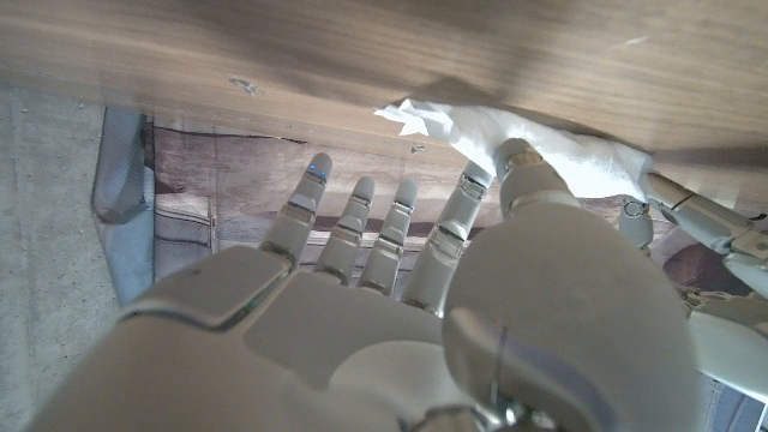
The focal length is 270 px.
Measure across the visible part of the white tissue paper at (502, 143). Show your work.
Actual size ≈ 17.2 cm
Edge pixels: (379, 109), (637, 180)
Apparent size = √((637 - 379)² + (180 - 109)²) = 268 px
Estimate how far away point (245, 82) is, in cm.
17.6
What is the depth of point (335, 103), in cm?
19.7
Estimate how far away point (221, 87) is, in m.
0.20
